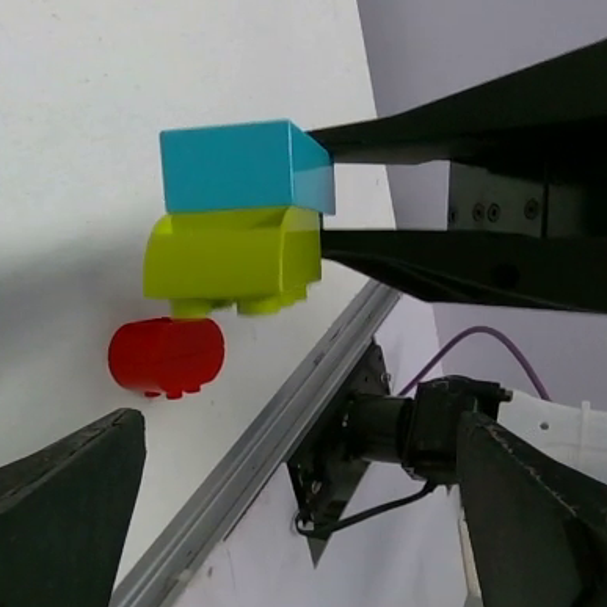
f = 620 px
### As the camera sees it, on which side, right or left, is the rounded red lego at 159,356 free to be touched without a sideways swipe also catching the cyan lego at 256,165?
left

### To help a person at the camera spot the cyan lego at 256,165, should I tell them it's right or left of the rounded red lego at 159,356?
right

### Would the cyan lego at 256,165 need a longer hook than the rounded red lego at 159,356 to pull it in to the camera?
no

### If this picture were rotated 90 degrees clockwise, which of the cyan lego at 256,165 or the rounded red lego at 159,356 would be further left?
the rounded red lego

